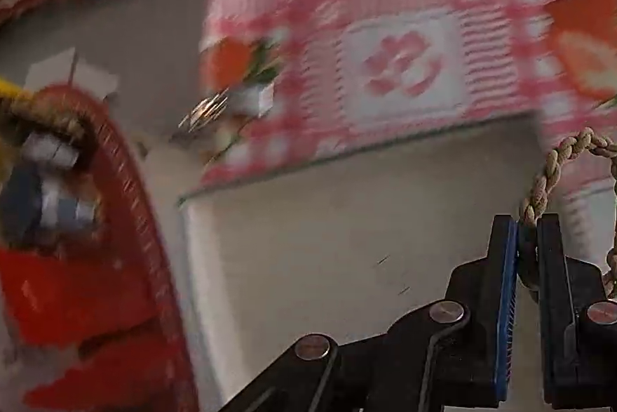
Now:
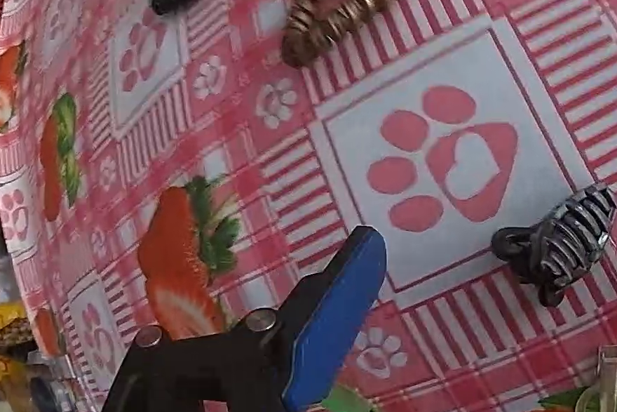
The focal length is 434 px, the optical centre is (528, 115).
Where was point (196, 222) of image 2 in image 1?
out of view
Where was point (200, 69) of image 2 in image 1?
out of view
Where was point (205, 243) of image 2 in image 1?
out of view
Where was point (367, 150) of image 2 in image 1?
out of view
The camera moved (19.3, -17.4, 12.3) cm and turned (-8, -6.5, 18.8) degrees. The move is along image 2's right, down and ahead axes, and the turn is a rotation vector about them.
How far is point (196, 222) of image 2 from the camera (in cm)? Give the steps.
Match in image 1: out of view, so can't triangulate
Estimated depth ≈ 13.2 cm
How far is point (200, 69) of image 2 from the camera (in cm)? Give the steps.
Match in image 1: out of view, so can't triangulate
Estimated depth ≈ 14.3 cm
